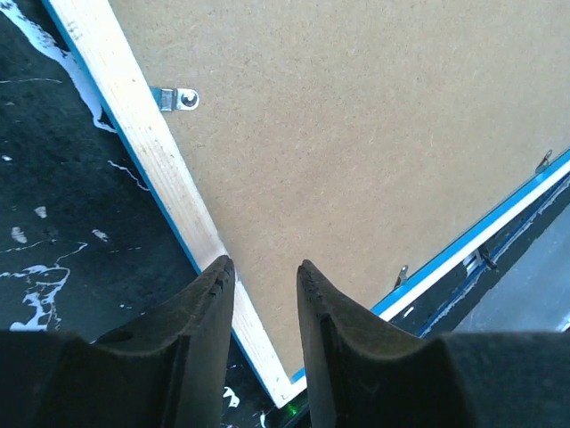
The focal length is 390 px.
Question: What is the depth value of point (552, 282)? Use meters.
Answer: 0.564 m

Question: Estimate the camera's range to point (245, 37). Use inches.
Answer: 5.8 in

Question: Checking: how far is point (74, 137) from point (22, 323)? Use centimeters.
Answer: 8.1 cm

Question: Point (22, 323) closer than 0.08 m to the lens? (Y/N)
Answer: N

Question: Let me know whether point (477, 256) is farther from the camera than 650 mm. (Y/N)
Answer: N

